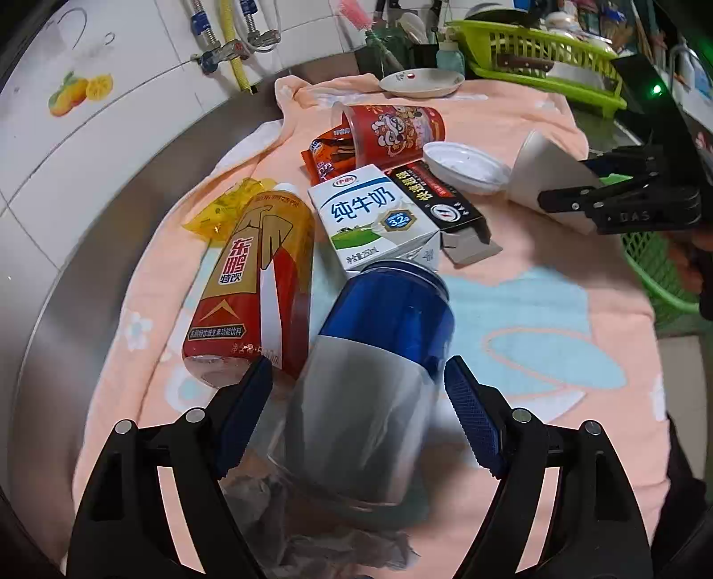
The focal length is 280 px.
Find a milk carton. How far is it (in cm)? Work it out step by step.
Location: (374, 218)
Edge pixels: (333, 246), (420, 207)
Apparent span = √((420 - 333)² + (246 - 207)²) = 95 px
True span ≈ 6.3 cm
Depth = focal length · true span / apparent span = 280 · 6.3 / 95 = 18.6 cm
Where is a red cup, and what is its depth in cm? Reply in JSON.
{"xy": [392, 129], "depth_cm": 24.1}
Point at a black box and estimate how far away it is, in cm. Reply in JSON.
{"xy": [437, 200], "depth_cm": 21.1}
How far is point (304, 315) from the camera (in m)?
0.16
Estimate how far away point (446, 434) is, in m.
0.13
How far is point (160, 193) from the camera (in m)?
0.27
